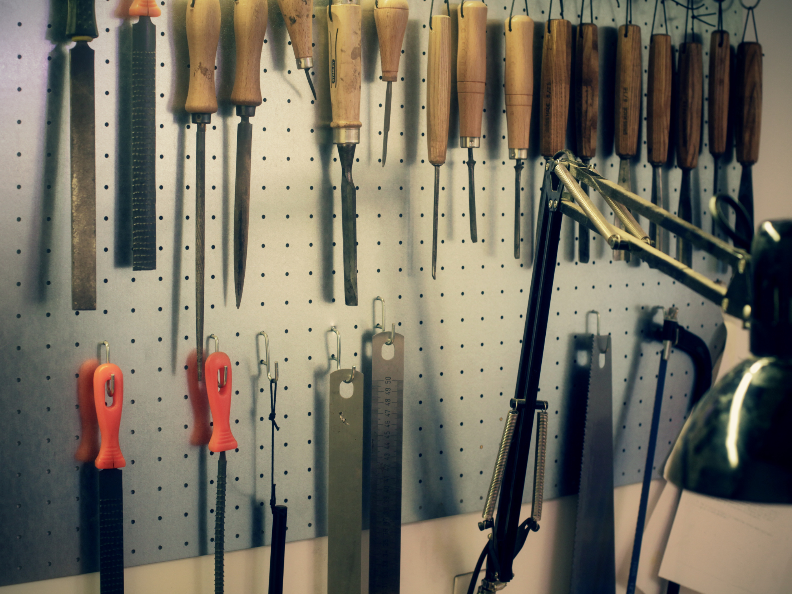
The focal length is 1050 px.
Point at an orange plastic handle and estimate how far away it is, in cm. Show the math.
Position in the image: (109, 415)
Edges: (107, 362), (110, 467)
Size in pixels = sqrt((110 - 107)**2 + (467 - 362)**2) = 105 px
True size ~ 8.7 cm
Depth = focal length * true size / size in pixels = 1050 * 8.7 / 105 = 87.0 cm
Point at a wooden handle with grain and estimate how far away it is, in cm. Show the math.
Position in the image: (440, 87)
Edges: (436, 164), (442, 15)
Size in pixels = sqrt((442 - 436)**2 + (164 - 15)**2) = 149 px
True size ~ 13.9 cm
Depth = focal length * true size / size in pixels = 1050 * 13.9 / 149 = 98.0 cm
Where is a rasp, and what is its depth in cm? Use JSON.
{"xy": [247, 109], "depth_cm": 90.9}
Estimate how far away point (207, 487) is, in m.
0.924
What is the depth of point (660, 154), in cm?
109.8
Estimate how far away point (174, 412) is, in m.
0.910
